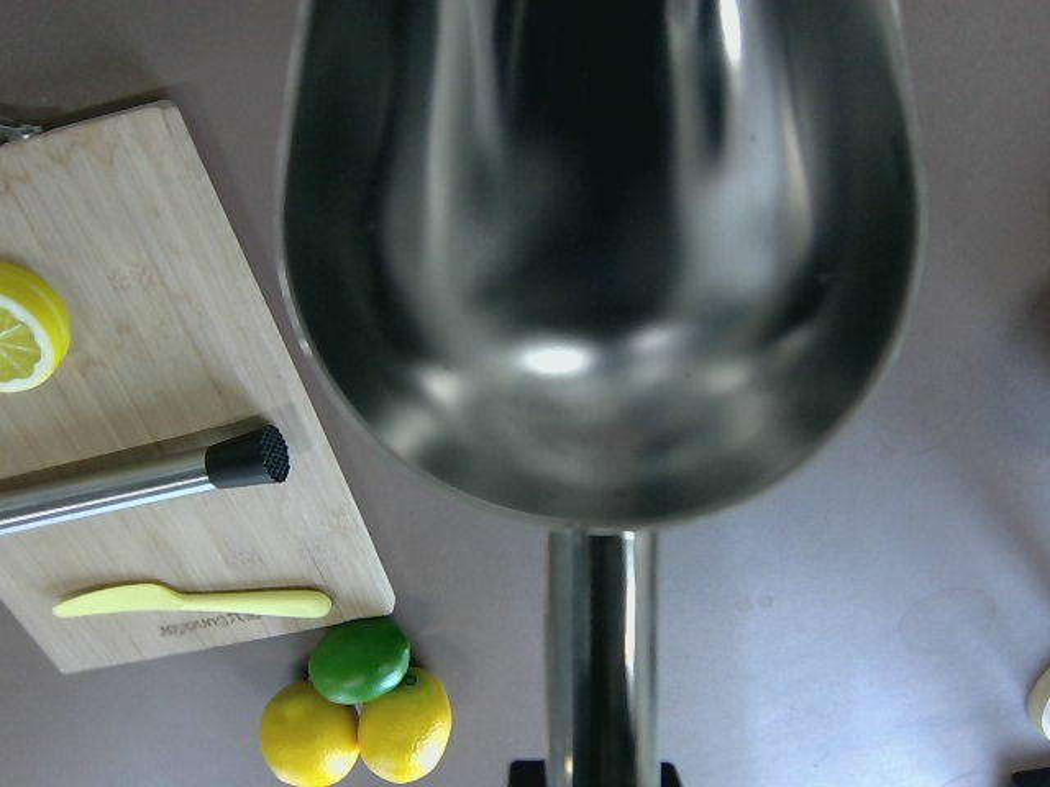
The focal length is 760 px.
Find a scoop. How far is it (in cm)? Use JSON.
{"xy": [591, 245], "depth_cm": 13.8}
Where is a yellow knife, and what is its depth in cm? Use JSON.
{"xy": [187, 605], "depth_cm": 47.7}
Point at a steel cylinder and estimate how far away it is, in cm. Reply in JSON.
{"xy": [115, 484], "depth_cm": 40.9}
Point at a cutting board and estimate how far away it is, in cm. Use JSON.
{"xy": [148, 328], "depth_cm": 38.7}
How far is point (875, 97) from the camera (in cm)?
15.1
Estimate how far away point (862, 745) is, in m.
0.621
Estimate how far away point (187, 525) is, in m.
0.452
